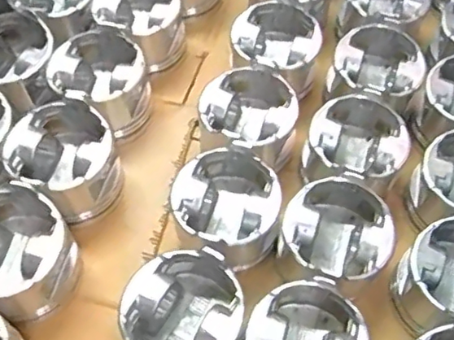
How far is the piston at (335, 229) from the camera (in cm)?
52.8
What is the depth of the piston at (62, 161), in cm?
56.4
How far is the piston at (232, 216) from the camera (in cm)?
53.6
